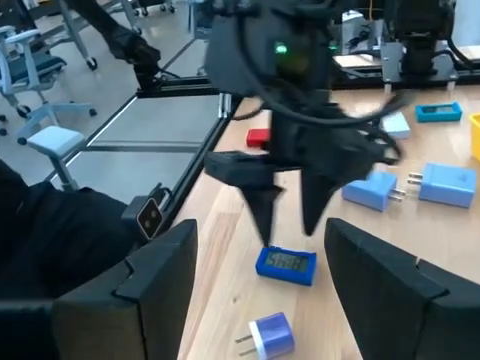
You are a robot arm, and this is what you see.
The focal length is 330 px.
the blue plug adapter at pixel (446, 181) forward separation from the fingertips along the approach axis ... 263 mm
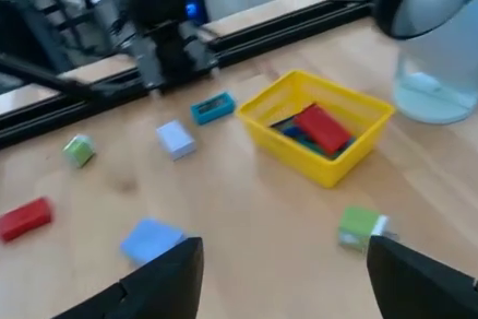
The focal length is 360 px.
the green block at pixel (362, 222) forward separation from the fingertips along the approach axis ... 204 mm
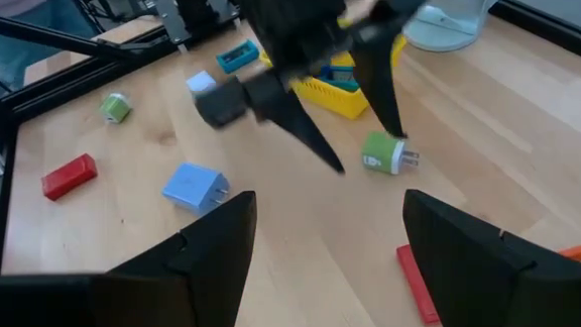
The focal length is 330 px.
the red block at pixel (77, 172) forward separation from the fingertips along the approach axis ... 287 mm
